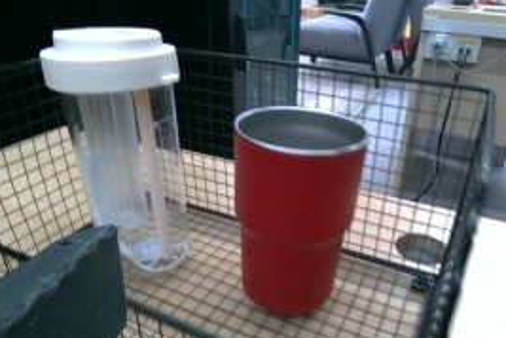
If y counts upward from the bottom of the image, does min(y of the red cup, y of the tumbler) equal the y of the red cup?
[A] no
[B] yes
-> [B]
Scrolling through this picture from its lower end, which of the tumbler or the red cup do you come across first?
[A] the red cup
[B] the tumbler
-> [A]
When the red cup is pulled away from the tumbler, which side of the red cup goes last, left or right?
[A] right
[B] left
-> [B]
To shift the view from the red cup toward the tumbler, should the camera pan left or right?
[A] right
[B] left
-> [B]
